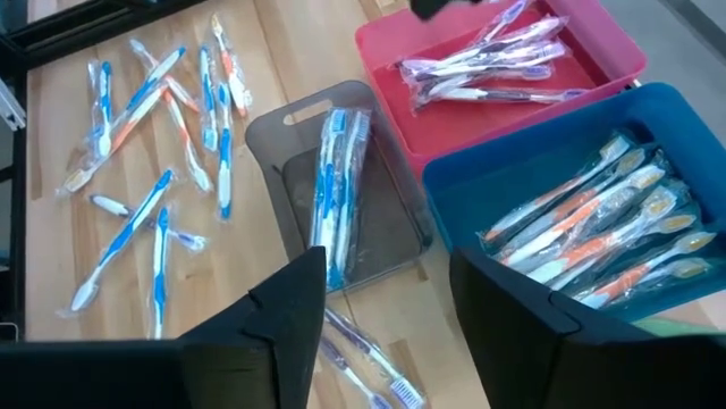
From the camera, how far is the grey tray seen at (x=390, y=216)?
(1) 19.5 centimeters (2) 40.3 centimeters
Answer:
(2) 40.3 centimeters
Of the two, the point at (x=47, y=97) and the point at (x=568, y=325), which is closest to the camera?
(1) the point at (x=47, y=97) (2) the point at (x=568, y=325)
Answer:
(2) the point at (x=568, y=325)
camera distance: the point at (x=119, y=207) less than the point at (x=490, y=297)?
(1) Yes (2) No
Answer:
(2) No
